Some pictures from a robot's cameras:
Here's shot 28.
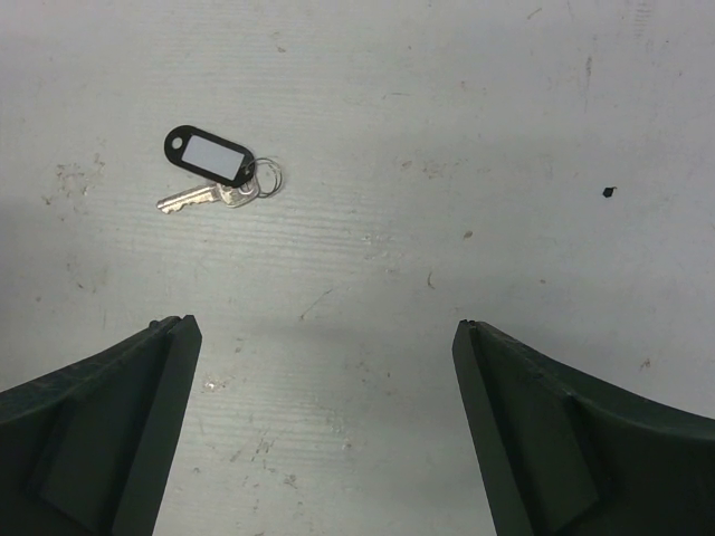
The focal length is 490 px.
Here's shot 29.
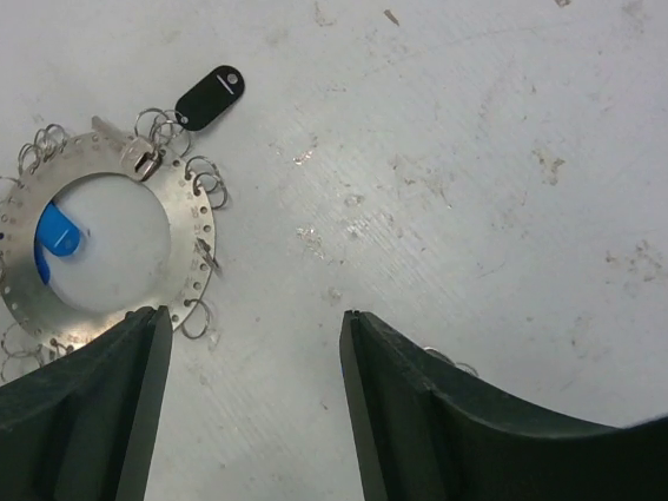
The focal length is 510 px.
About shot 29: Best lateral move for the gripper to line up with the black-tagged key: left.
